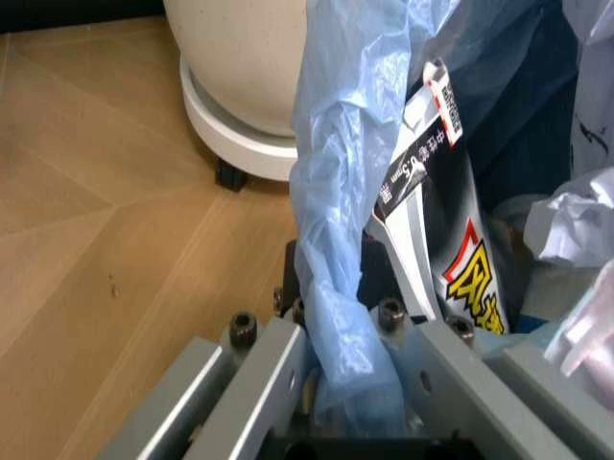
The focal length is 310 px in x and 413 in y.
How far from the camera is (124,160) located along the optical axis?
0.600 m

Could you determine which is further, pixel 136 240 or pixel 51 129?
pixel 51 129

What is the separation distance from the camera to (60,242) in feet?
1.700

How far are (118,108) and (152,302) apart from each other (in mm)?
354

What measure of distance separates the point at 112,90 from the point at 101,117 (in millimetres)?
63

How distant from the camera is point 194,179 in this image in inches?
23.56

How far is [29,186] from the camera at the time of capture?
21.88 inches

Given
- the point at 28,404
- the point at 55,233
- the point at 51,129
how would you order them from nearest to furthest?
the point at 28,404
the point at 55,233
the point at 51,129

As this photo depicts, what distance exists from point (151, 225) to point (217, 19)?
0.299 meters

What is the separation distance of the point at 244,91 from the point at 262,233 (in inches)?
7.68

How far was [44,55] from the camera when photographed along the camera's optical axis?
2.286 feet

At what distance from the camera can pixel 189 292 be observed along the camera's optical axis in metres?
0.507

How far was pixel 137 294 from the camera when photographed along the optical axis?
496mm

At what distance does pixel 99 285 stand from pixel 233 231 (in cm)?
22.0

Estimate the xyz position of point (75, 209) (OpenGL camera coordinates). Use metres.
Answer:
(-0.404, 0.029, -0.546)

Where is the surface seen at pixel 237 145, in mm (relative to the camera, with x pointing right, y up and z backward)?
(-111, 106, -511)

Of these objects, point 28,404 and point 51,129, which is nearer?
point 28,404

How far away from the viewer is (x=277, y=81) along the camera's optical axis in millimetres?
413

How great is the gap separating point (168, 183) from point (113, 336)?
0.225 meters

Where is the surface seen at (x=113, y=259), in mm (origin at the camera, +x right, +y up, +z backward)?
(-318, -34, -516)

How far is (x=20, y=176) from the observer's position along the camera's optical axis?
56.1 cm

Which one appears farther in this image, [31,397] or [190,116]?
[190,116]

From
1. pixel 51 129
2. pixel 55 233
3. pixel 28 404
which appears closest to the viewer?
pixel 28 404
